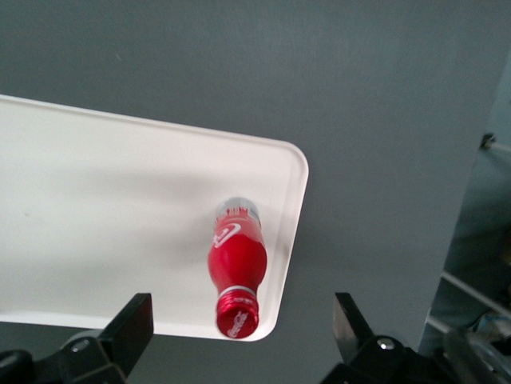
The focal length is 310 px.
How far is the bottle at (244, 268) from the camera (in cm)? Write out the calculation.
True span ≈ 4.8 cm
Edge pixels: (208, 268), (266, 268)
Apparent span = 266 - 208 = 58 px
Depth = focal length × true span / apparent span = 310 × 4.8 / 58 = 25.7 cm
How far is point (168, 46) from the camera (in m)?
0.311
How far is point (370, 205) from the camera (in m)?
0.379
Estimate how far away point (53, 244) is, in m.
0.356
